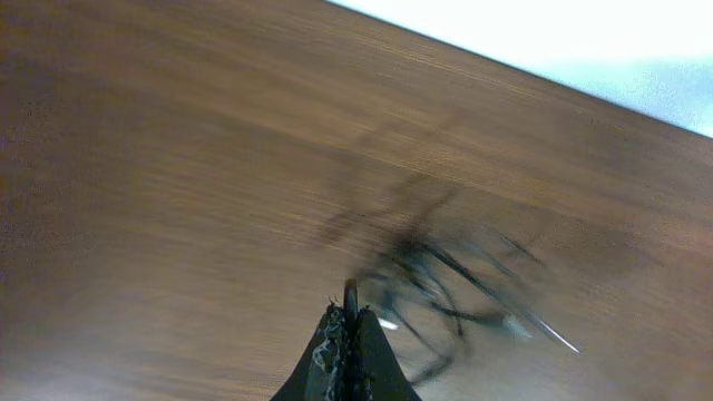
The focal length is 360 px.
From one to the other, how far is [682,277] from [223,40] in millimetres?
599

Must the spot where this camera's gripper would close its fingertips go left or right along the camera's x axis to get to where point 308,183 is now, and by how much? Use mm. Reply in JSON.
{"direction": "left", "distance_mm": 49}

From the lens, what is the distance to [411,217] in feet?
1.266

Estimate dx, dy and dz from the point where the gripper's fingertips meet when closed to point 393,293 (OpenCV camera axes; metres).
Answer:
(0.039, 0.062, 0.282)

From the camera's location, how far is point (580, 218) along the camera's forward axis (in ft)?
1.382

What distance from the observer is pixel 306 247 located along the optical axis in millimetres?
366

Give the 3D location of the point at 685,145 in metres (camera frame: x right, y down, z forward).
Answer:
(0.417, -0.071, 0.454)

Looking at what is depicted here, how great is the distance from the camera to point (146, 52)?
0.351 m

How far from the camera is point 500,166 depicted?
1.338 ft

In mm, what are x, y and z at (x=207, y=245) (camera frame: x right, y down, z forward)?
(-145, 43, 350)

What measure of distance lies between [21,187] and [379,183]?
333 mm

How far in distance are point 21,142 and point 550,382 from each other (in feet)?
1.932

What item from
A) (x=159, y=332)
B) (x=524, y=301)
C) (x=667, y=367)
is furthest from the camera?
(x=667, y=367)

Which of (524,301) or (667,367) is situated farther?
(667,367)

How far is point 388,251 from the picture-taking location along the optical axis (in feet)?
1.245

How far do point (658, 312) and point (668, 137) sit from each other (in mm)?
217

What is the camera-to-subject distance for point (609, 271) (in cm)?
42.3

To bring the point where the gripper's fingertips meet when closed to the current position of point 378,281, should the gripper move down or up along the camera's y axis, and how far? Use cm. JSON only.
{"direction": "down", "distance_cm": 4.9}

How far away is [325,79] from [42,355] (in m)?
0.368

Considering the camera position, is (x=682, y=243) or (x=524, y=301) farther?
(x=682, y=243)

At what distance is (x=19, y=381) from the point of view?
316 mm

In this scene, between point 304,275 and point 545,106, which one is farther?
point 545,106

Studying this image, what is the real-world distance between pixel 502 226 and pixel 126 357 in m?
0.400

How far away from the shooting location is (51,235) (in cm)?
32.7

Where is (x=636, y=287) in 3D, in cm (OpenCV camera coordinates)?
(33.4, 10.4, 42.8)

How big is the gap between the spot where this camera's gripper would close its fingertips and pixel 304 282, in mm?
277

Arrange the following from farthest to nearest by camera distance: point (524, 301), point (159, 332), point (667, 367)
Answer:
point (667, 367) > point (524, 301) > point (159, 332)
